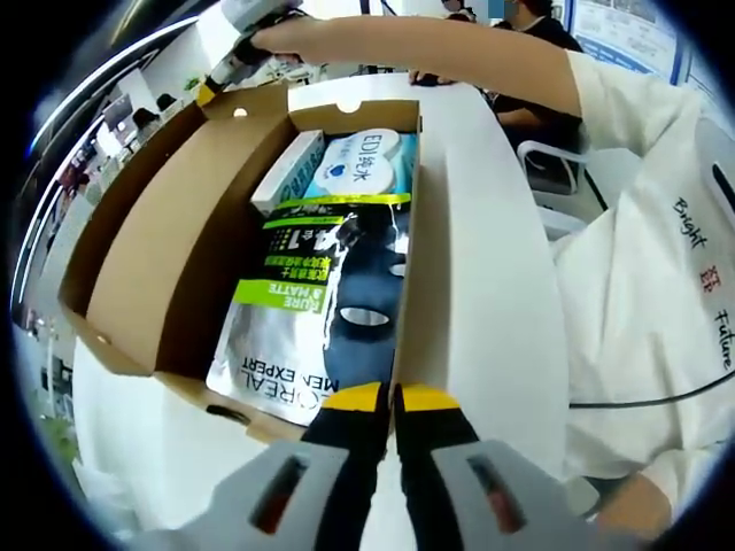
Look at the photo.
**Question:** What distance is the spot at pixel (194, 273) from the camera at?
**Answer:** The camera is 13.7cm from the spot at pixel (194, 273).

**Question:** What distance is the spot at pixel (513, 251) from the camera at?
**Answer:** The camera is 21.1cm from the spot at pixel (513, 251).

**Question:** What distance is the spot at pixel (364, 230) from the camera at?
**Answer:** The camera is 15.8cm from the spot at pixel (364, 230).

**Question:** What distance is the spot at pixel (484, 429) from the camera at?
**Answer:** The camera is 14.7cm from the spot at pixel (484, 429).

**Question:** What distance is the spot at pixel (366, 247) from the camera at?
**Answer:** The camera is 15.2cm from the spot at pixel (366, 247).

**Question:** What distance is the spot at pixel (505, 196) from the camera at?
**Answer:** The camera is 24.3cm from the spot at pixel (505, 196).

